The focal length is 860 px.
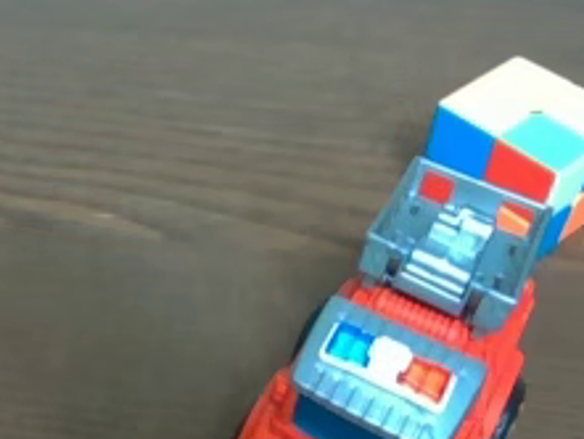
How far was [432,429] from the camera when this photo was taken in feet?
0.657

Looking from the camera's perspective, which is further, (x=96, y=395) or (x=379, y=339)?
(x=96, y=395)

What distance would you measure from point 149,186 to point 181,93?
0.065m

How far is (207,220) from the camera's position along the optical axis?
0.334m

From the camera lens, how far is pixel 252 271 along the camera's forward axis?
12.54 inches

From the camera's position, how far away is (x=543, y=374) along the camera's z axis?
0.301 m

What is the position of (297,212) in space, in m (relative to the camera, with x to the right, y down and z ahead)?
(0.001, -0.003, 0.343)

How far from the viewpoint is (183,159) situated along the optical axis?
0.359 metres

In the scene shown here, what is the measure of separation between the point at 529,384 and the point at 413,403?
0.108 metres

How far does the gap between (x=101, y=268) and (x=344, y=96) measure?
15.1 cm

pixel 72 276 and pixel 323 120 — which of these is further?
pixel 323 120

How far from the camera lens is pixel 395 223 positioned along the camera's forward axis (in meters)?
0.226

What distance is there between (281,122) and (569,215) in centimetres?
12.4

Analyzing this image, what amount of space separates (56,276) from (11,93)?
118 mm

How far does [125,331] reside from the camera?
0.291 m

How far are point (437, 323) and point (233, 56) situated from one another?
0.238 metres

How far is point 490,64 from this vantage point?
1.416 ft

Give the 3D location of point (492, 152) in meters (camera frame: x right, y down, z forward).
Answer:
(0.067, -0.023, 0.310)

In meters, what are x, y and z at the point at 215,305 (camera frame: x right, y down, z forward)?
(-0.028, 0.030, 0.305)

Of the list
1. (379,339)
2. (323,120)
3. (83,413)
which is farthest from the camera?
(323,120)

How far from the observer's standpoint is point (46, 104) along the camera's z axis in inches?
14.86

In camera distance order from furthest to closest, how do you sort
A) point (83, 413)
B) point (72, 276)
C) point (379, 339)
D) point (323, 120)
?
1. point (323, 120)
2. point (72, 276)
3. point (83, 413)
4. point (379, 339)
